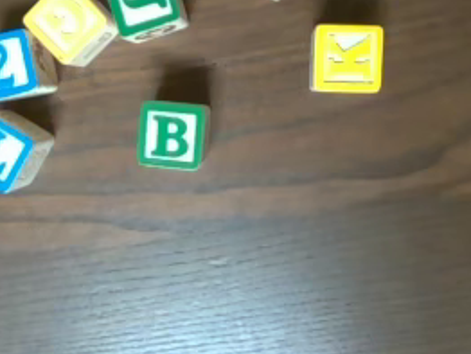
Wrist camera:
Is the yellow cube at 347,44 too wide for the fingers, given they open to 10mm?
yes
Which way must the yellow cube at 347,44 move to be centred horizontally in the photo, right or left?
left
